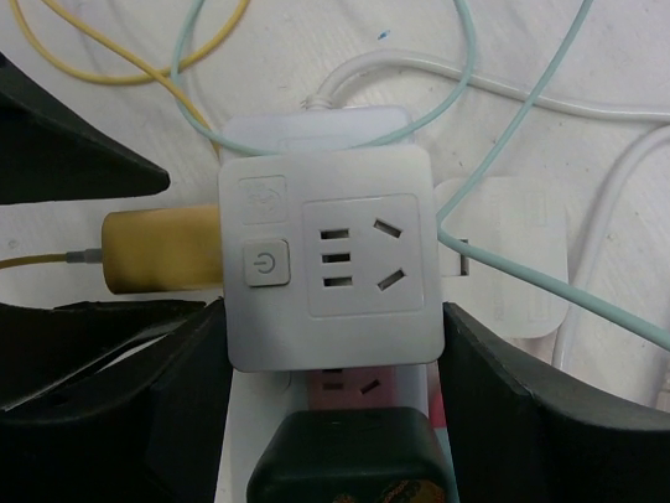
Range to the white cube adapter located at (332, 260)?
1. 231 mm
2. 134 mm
2
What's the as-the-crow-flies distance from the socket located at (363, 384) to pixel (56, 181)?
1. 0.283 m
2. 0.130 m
2
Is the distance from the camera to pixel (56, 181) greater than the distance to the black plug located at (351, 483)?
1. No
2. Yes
2
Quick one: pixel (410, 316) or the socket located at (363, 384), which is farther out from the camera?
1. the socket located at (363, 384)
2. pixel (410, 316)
1
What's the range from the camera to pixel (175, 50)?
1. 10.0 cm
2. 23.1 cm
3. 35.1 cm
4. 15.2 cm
2
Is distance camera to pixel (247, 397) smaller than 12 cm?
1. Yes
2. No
2
